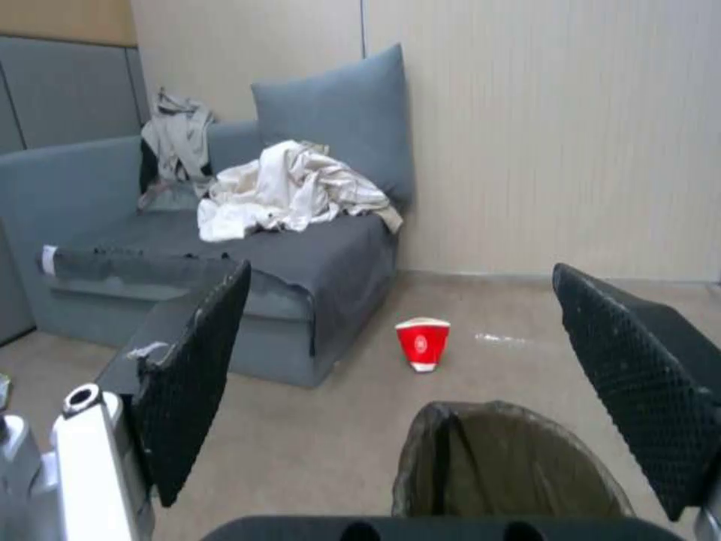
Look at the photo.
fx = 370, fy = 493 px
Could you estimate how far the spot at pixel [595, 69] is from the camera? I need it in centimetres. 124.4 cm
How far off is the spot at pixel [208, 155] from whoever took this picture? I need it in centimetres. 167.6 cm
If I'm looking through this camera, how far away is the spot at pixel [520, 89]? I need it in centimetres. 133.1 cm
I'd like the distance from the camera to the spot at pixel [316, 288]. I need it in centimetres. 91.5 cm
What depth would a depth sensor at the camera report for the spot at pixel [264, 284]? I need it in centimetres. 97.0 cm
